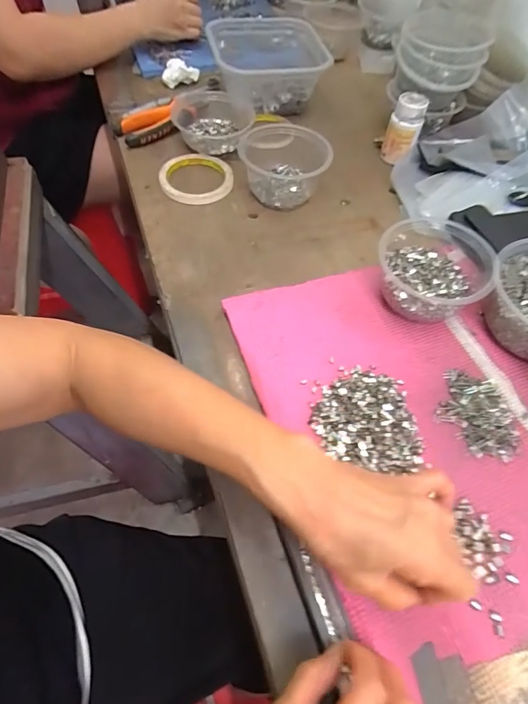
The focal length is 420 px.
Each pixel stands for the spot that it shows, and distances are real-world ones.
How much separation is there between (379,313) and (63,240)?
1.864ft

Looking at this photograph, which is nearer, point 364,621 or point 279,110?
point 364,621

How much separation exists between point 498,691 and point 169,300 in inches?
16.69

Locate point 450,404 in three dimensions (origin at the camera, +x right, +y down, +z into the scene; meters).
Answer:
(0.175, 0.049, 0.392)

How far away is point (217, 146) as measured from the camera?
577 mm

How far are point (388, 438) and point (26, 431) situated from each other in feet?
3.384

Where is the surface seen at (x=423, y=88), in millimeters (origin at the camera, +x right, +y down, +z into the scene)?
(218, -359, 570)

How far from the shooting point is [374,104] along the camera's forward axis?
2.285ft

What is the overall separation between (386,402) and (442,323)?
127mm

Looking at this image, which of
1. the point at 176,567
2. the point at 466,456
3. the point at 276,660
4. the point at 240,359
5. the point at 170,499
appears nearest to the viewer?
the point at 276,660

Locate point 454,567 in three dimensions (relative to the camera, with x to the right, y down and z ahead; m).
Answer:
(0.111, 0.125, 0.243)

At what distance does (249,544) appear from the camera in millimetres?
337

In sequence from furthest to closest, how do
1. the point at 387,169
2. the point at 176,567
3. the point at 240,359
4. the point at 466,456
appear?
the point at 387,169, the point at 176,567, the point at 240,359, the point at 466,456

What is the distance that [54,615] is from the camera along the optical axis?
15.19 inches

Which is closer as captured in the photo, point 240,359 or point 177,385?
point 177,385

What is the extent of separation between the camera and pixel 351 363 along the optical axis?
414mm

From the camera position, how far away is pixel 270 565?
1.078 ft

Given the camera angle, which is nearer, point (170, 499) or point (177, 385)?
point (177, 385)

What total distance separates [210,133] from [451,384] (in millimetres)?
471

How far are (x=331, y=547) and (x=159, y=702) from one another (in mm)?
394

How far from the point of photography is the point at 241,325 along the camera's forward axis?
431 millimetres

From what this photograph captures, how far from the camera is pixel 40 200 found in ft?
2.141

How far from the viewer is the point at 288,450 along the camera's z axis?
26.8 centimetres
